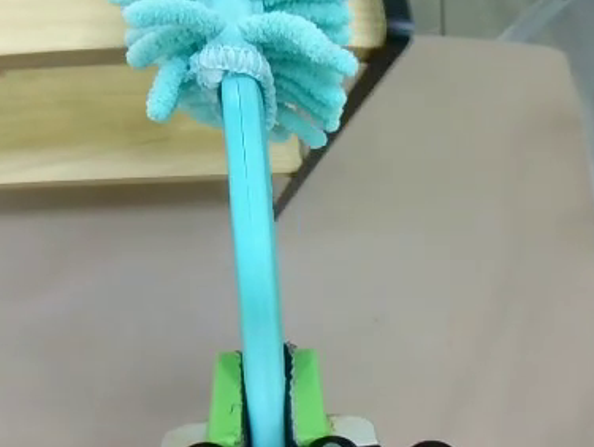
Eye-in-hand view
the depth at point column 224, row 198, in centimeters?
54.6 cm.
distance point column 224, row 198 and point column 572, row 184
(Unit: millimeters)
413 mm.
